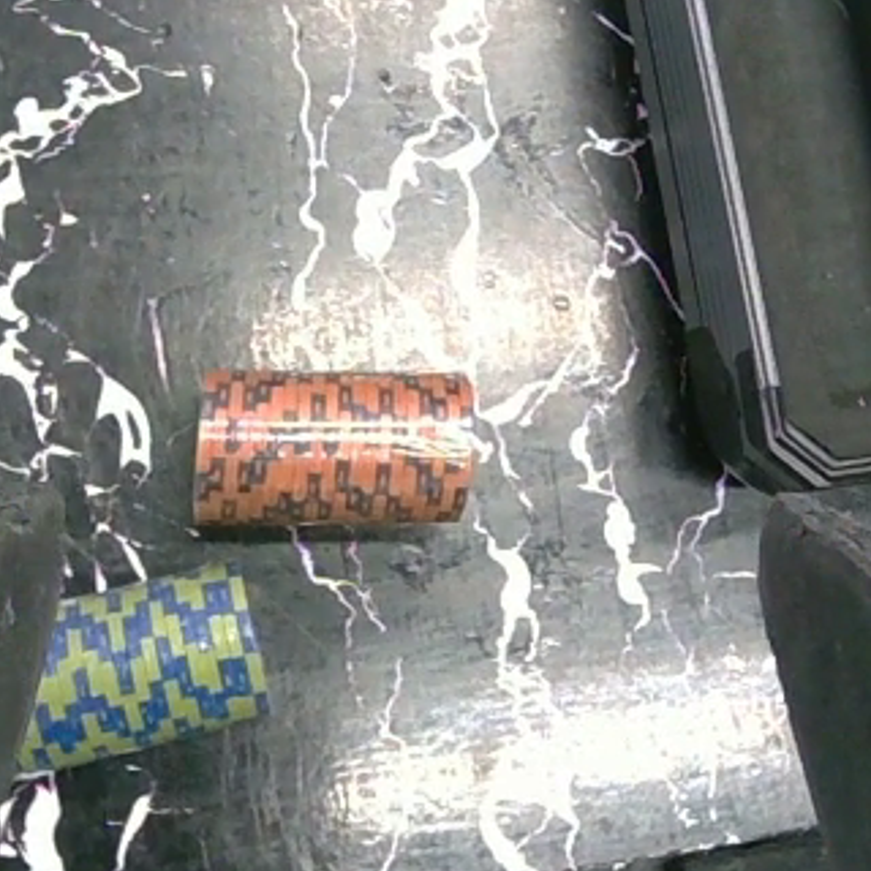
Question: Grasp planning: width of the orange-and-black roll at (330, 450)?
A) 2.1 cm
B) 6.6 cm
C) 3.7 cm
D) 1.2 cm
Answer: C) 3.7 cm

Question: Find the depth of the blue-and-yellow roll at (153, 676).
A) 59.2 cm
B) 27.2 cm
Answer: B) 27.2 cm

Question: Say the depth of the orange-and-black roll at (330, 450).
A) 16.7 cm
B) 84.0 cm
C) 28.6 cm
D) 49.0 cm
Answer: C) 28.6 cm

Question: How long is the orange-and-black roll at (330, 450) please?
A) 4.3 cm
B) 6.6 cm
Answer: B) 6.6 cm

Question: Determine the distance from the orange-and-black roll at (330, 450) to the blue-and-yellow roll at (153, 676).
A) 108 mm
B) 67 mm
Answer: B) 67 mm

